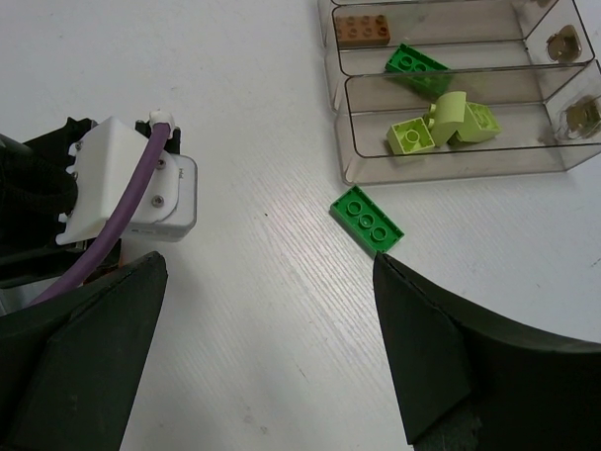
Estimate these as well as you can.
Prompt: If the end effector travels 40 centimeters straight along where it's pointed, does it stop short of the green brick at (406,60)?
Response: no

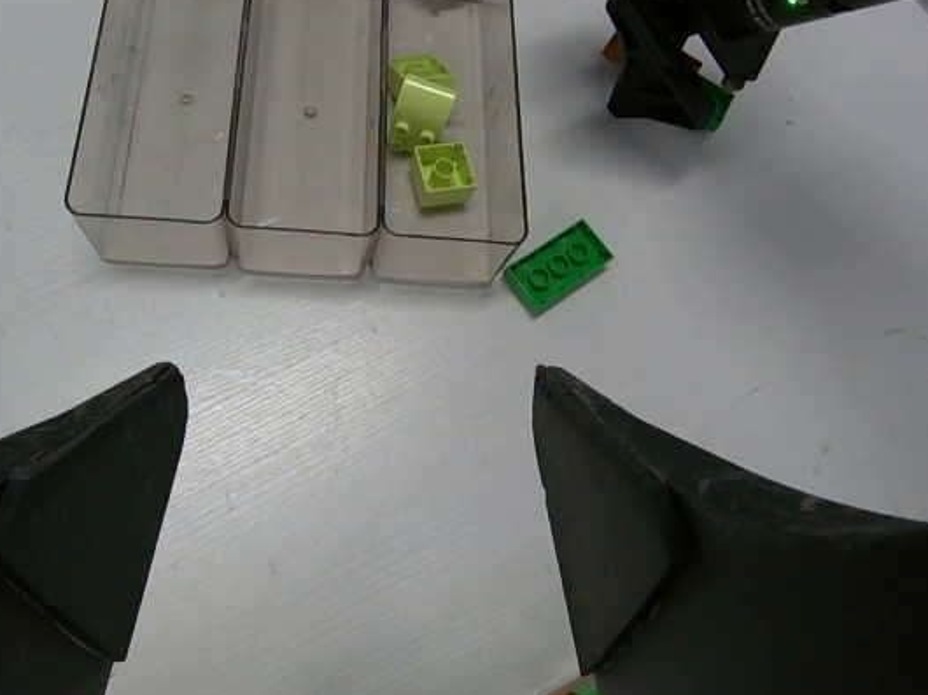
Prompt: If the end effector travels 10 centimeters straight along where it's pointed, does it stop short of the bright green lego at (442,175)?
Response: yes

